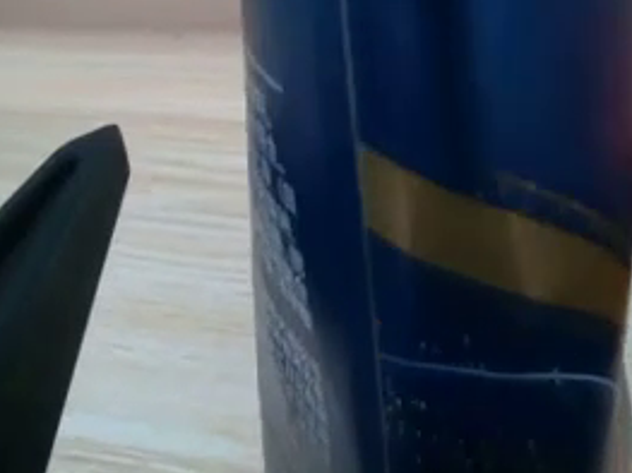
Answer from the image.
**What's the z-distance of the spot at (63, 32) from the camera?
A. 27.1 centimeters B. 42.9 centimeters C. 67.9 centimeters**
B.

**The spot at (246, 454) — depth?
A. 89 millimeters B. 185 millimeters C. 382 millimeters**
B.

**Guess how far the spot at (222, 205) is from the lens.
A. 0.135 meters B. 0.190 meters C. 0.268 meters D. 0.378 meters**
C.

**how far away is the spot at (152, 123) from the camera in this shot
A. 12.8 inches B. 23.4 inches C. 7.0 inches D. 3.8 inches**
A.

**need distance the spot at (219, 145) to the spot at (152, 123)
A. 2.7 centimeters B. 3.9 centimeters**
B.

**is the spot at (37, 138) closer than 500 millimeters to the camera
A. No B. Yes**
B.

